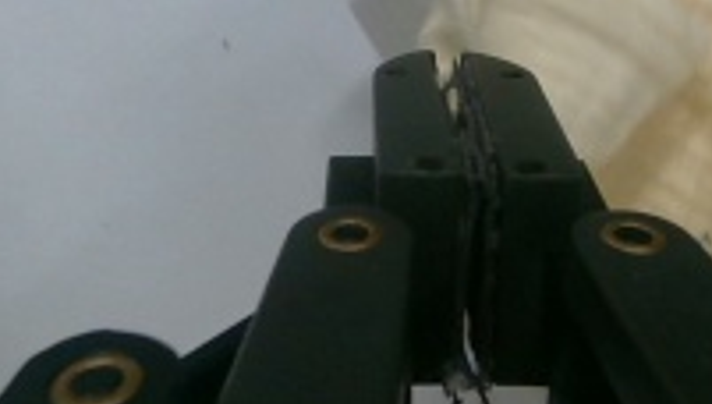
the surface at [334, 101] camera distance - 21.0 cm
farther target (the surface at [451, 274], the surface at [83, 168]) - the surface at [83, 168]
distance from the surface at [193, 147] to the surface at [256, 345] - 15.1 cm
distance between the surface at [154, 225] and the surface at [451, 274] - 12.8 cm
